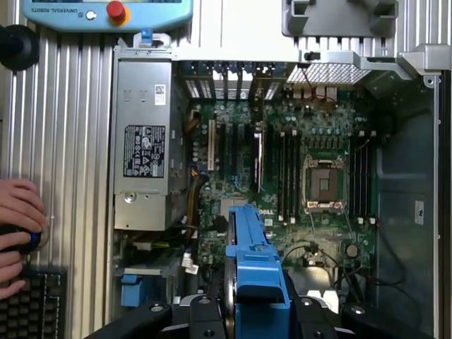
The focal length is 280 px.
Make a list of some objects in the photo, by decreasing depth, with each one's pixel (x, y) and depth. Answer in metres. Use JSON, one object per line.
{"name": "black round knob", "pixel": [19, 44], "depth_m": 0.503}
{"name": "gray plastic bracket", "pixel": [337, 18], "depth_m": 0.503}
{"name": "black memory module slot", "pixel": [234, 150], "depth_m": 0.487}
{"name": "black memory module slot", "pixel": [222, 151], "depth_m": 0.486}
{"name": "green computer motherboard", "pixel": [307, 166], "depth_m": 0.485}
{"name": "black memory module slot", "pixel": [296, 155], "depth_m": 0.481}
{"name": "black memory module slot", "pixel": [294, 166], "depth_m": 0.481}
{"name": "black memory module slot", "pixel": [288, 165], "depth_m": 0.480}
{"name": "black memory module slot", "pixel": [281, 202], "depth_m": 0.477}
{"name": "black round knob", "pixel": [25, 248], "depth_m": 0.475}
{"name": "black computer keyboard", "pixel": [37, 311], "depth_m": 0.473}
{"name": "silver power supply unit", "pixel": [150, 179], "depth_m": 0.341}
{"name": "gray plastic bracket", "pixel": [426, 59], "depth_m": 0.337}

